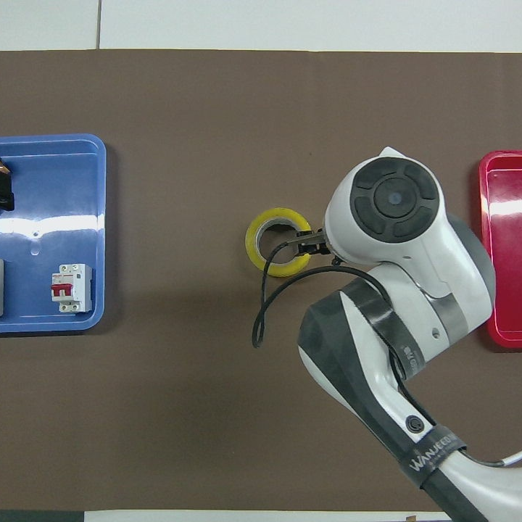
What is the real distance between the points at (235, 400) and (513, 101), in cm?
71.5
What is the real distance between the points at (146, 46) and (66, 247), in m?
0.387
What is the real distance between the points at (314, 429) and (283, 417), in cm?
5.4
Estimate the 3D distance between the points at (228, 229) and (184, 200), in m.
0.094
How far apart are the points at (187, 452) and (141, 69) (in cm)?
67.0
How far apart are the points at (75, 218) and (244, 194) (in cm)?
29.4
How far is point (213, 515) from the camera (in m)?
0.814
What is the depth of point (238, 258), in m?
0.853
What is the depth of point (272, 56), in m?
0.894
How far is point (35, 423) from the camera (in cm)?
81.6
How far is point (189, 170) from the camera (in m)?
0.878
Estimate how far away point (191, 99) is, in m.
0.888
